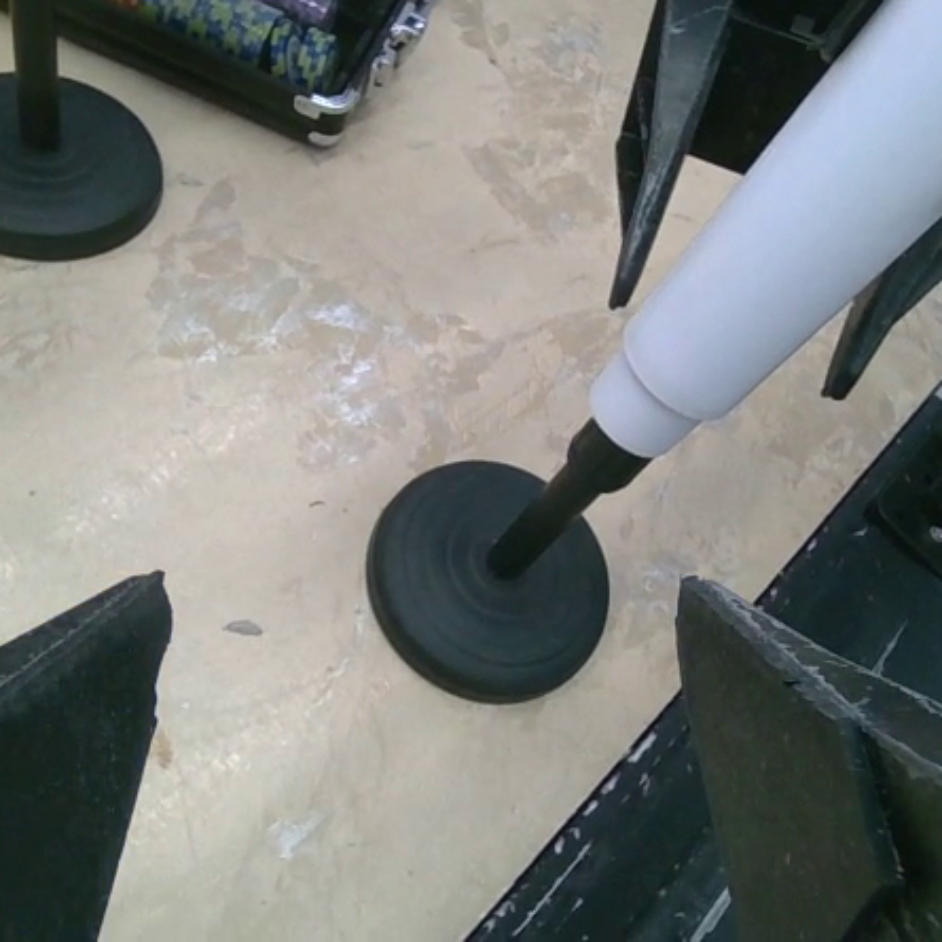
**gap between jaw tips and the stand seen at 37,170 (meters)? Leave out the unit.**
0.36

